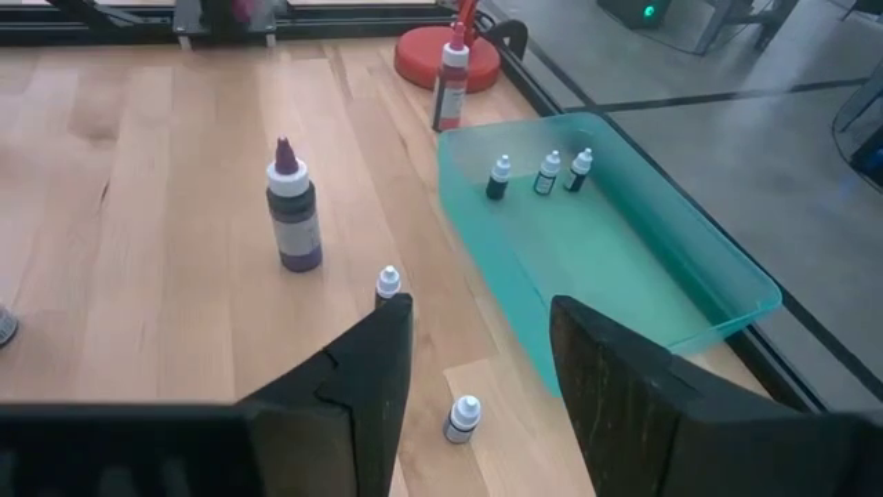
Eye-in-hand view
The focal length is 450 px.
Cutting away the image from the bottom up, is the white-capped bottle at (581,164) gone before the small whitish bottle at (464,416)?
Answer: no
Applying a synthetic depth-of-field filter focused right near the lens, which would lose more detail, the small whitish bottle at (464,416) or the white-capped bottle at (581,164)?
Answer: the white-capped bottle
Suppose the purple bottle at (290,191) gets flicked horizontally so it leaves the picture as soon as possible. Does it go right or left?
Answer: left
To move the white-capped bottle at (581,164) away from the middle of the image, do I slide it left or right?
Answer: right
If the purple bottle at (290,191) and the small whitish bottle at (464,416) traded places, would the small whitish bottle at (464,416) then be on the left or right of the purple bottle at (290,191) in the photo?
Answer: left
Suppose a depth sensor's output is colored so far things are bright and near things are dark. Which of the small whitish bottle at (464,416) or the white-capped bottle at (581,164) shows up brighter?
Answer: the white-capped bottle
